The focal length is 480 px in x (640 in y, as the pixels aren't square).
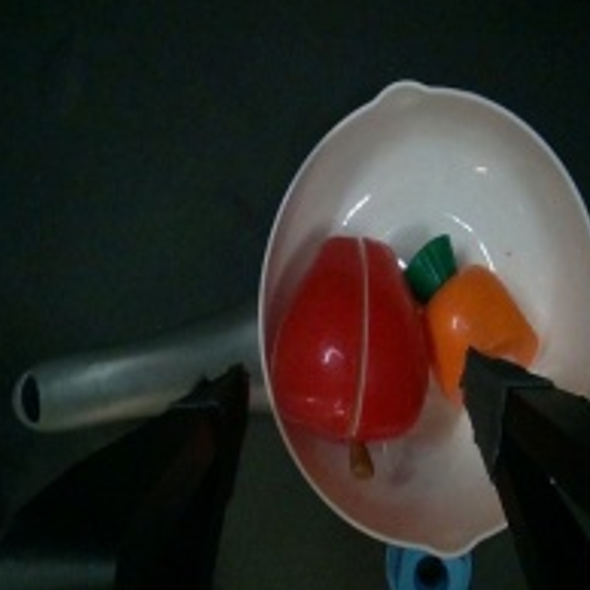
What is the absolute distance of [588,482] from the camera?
0.082m

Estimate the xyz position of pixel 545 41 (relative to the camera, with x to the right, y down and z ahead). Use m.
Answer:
(0.106, -0.080, 0.196)

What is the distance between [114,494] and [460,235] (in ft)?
0.485

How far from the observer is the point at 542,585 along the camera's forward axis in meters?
0.100

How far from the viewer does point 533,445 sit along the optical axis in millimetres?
101

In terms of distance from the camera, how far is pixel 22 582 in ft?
0.235

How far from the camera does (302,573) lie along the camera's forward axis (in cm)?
19.9

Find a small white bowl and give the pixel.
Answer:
(521, 211)

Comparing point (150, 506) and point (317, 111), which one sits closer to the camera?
point (150, 506)

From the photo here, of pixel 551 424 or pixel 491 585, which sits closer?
pixel 551 424

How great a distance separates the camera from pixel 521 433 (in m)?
0.107

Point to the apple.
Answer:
(348, 342)

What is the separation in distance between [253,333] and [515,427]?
10.8 centimetres

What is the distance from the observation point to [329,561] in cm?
19.6

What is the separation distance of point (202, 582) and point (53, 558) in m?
0.043

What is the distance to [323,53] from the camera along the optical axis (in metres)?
0.212

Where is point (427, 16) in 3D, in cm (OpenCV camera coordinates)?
(5.7, -8.9, 20.3)

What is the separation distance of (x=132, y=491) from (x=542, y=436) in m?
0.083
